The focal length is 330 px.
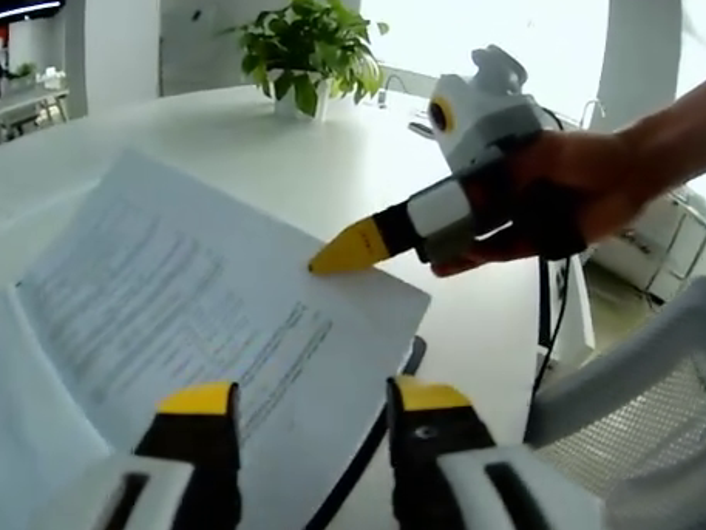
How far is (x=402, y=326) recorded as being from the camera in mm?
175

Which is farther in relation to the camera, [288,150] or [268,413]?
[288,150]

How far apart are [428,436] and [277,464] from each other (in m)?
0.10

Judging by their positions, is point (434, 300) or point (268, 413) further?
point (434, 300)

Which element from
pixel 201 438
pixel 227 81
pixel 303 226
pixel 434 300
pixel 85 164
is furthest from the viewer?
pixel 227 81

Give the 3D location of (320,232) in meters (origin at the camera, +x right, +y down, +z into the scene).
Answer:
(-0.034, -0.034, 0.343)

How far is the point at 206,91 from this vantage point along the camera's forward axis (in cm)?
100.8

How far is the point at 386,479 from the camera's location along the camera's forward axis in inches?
6.09

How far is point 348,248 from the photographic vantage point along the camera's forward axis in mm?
179

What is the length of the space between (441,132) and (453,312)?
0.499 feet

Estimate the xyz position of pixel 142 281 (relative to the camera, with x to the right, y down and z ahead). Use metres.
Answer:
(-0.142, 0.015, 0.188)

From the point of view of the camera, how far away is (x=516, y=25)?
4.998 feet

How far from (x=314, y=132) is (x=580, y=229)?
0.61 m

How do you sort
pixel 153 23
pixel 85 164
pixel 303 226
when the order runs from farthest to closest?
pixel 153 23
pixel 85 164
pixel 303 226

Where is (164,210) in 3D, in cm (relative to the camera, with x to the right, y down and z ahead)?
(-14.2, -3.9, 21.4)

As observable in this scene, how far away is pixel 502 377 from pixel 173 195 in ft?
0.96

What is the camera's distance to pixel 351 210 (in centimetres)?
39.5

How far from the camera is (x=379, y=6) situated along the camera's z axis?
1825 mm

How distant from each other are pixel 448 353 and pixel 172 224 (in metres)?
0.23

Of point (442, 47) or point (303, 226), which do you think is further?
point (442, 47)

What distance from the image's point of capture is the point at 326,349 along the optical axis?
0.555ft

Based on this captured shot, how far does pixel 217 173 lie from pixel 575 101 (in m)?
2.31

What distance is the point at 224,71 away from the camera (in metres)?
2.48
